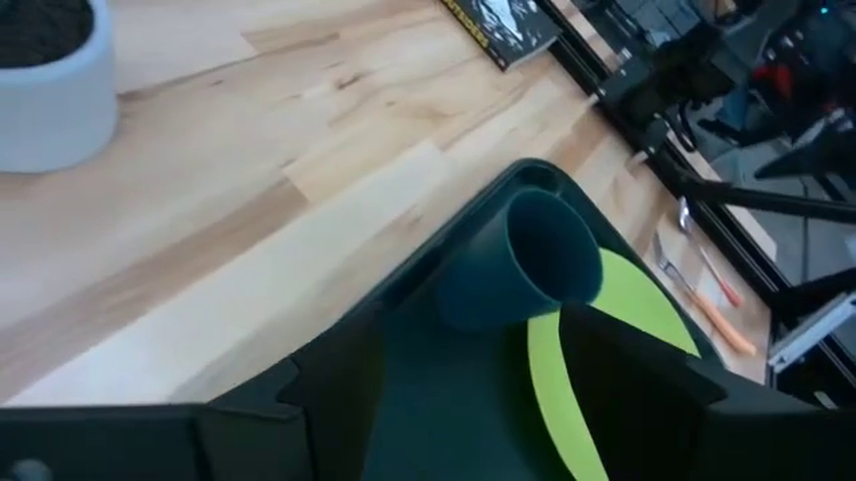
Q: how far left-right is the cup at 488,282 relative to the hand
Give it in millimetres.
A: 25 right
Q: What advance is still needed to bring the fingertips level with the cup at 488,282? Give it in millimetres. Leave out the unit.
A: 150
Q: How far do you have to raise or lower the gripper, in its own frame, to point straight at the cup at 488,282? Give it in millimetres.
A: 59 down
